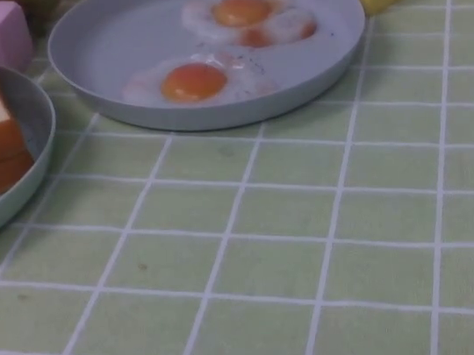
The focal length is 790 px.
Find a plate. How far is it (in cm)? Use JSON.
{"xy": [121, 32], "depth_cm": 51.0}
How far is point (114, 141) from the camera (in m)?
0.427
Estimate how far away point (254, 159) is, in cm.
40.8
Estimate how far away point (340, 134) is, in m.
0.419
